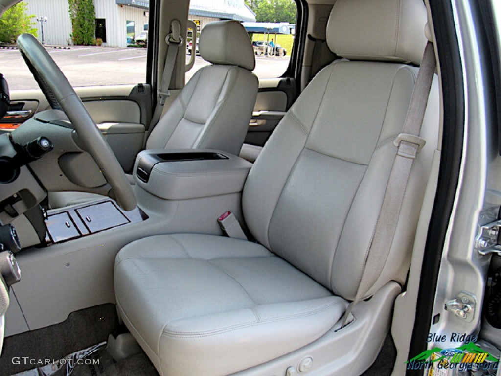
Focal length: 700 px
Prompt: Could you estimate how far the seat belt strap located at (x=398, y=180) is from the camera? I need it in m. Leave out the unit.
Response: 1.51

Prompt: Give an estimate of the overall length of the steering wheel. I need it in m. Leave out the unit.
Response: 0.38

